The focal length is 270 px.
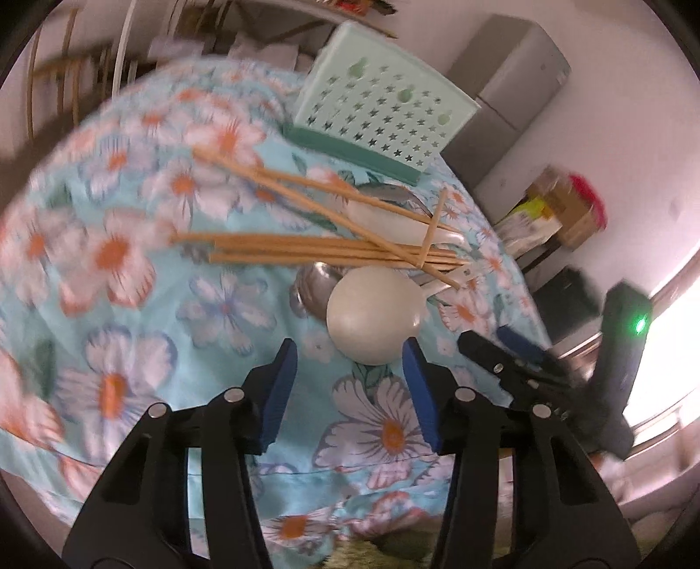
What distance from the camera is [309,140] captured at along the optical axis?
25.3 centimetres

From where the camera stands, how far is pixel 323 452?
0.098 metres

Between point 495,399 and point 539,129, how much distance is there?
97.25 inches

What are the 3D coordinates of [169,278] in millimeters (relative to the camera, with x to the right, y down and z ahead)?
(-87, 0, 107)

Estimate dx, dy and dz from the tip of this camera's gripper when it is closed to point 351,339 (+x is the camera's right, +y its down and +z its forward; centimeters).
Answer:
(0.0, -0.4, 0.2)

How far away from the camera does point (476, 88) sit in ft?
4.888

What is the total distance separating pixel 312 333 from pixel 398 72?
0.813ft

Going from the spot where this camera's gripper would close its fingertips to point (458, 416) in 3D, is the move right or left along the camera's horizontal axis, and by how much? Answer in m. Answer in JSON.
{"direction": "right", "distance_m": 0.033}

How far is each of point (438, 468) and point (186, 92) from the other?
15.04 inches

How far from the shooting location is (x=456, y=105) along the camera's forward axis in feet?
0.792

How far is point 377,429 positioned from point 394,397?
2.2 centimetres

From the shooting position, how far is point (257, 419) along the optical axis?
2.73 inches

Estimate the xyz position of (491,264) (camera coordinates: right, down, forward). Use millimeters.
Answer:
(172, -18, 302)

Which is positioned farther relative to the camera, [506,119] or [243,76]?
[506,119]

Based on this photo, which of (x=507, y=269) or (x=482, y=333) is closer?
(x=482, y=333)

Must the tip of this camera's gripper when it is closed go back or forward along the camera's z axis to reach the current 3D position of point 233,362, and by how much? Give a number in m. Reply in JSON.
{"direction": "back", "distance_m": 0.027}

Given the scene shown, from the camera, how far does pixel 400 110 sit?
9.57 inches

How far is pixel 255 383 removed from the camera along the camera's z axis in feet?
0.273

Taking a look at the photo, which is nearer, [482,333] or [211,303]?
[211,303]

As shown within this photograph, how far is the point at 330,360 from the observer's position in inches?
5.05

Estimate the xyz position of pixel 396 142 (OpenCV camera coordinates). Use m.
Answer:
(0.051, -0.157, 0.280)

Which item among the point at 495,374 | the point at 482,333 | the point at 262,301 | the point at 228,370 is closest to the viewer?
the point at 228,370

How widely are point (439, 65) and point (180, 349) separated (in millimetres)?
2655

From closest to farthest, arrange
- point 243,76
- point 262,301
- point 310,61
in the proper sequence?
point 262,301 → point 243,76 → point 310,61

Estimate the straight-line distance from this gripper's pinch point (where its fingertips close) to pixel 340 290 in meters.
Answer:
0.032

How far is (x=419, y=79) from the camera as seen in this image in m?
0.211

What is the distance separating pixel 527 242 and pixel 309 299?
5.119 ft
